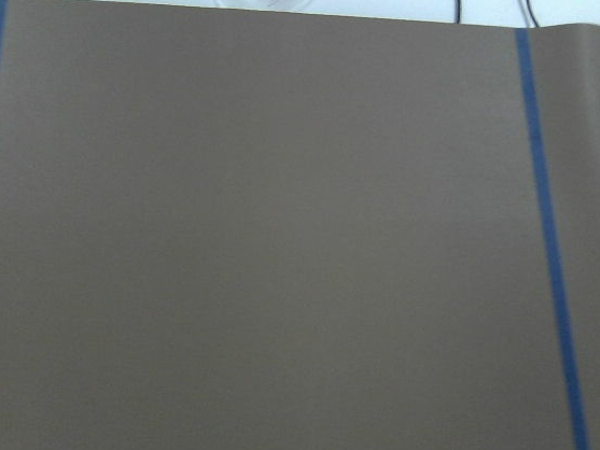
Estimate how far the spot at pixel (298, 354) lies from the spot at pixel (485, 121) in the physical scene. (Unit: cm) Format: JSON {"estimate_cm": 22.4}
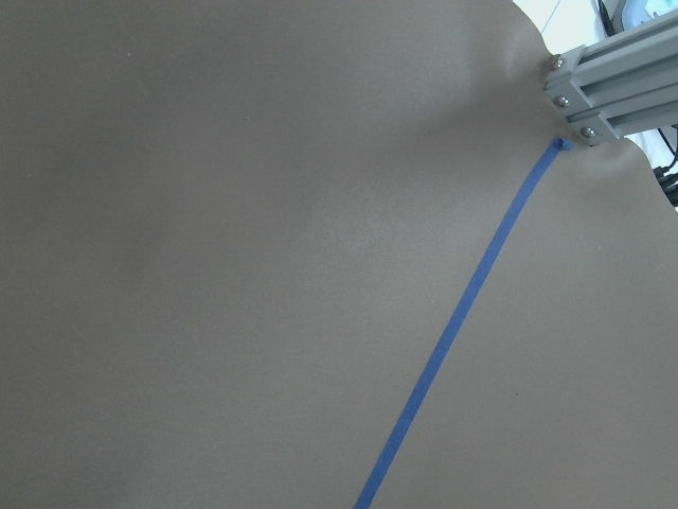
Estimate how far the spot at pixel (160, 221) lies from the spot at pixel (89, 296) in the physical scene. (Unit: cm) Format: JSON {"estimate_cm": 4.7}
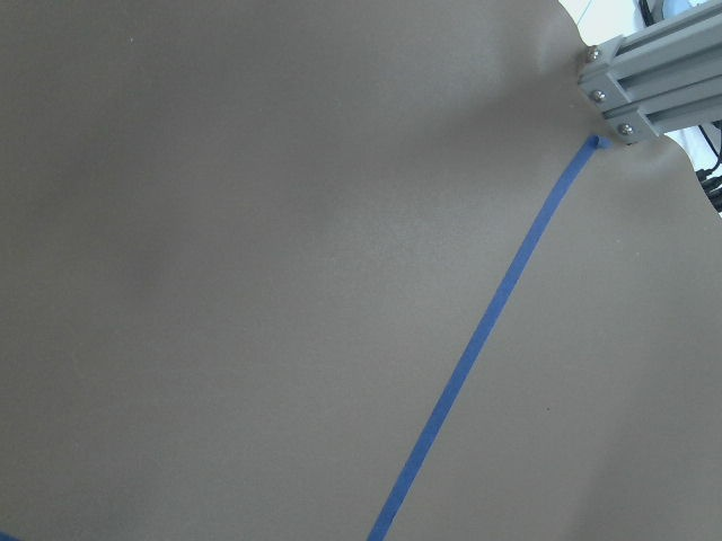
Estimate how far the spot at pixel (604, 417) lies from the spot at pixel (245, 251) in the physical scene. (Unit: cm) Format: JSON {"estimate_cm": 26.8}
